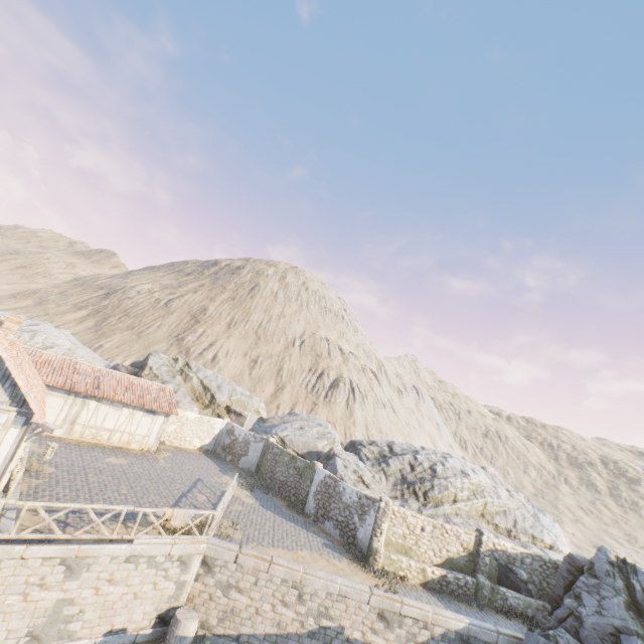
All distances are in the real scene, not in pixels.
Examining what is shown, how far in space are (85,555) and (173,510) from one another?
2.89 m

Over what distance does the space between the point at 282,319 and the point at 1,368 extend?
65.4 metres

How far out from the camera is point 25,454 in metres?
13.4

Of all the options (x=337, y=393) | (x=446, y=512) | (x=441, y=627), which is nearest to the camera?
(x=441, y=627)

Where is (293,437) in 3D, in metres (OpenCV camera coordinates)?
(-2.55, 10.26, 28.67)

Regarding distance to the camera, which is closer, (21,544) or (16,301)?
(21,544)

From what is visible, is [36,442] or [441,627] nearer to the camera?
[441,627]

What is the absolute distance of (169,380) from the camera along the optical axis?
3319 centimetres

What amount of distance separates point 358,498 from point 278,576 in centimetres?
674

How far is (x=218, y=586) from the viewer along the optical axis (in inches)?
526

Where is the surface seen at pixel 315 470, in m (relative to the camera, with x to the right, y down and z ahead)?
(-0.45, 10.23, 22.19)

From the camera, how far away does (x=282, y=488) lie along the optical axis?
2381cm

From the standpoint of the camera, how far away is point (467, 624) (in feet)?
46.6

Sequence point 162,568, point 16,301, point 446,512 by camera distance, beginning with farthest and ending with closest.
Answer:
point 16,301, point 446,512, point 162,568

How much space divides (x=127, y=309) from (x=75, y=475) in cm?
5757

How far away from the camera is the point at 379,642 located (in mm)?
13617

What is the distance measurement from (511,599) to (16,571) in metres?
21.7

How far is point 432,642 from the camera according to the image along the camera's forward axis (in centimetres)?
1387

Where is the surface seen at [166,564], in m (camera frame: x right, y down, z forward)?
(-6.10, 9.49, 12.62)

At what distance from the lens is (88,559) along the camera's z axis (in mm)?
11016

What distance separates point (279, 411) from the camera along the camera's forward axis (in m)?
50.5

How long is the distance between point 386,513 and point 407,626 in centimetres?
461

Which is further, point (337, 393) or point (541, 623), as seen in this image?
point (337, 393)
